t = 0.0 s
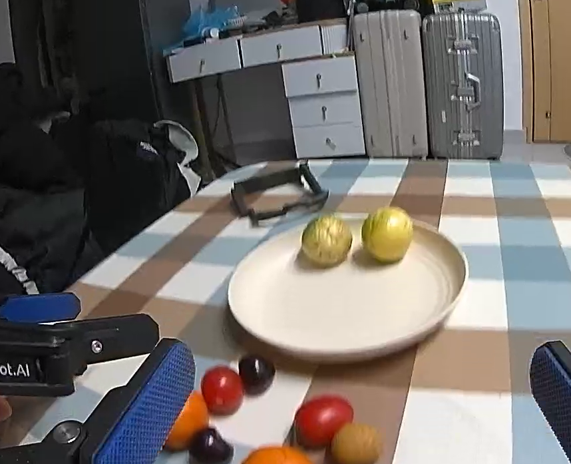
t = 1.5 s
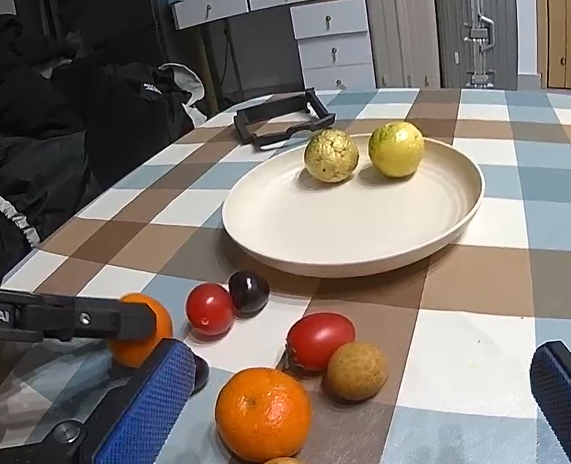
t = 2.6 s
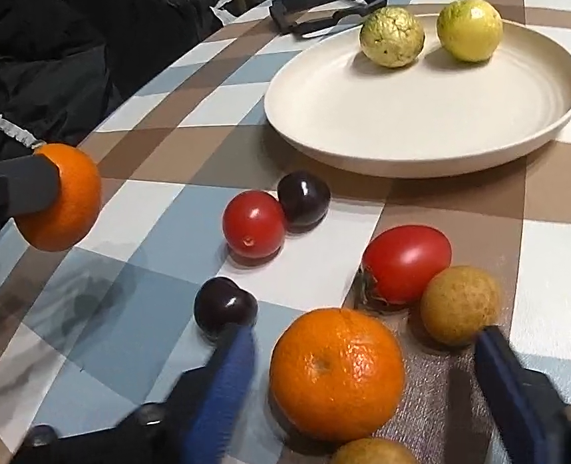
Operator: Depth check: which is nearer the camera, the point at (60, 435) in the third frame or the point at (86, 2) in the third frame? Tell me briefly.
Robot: Closer: the point at (60, 435) in the third frame
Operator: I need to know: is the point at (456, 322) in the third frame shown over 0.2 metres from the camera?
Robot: no
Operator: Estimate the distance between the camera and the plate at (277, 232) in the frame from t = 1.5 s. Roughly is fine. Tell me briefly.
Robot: It's roughly 0.3 metres from the lens.
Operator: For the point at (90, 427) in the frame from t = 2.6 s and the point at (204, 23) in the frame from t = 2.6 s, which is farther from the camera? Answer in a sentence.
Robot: That would be the point at (204, 23) in the frame from t = 2.6 s.
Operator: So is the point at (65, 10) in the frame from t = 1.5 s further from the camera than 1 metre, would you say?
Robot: yes
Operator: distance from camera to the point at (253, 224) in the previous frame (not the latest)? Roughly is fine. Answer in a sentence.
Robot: The point at (253, 224) in the previous frame (not the latest) sits about 0.3 metres away.
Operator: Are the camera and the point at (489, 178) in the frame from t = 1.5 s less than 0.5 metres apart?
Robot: yes
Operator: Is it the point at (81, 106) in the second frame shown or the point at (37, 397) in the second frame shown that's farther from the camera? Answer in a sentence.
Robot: That would be the point at (81, 106) in the second frame shown.
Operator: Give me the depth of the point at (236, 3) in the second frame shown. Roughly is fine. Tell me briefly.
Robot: It's about 1.7 metres away.
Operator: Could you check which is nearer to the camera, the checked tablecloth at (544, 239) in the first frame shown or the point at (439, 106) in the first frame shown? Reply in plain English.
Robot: Looks like the checked tablecloth at (544, 239) in the first frame shown.
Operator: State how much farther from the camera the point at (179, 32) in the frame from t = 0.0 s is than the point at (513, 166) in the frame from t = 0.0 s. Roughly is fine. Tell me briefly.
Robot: Just about 1.7 metres.
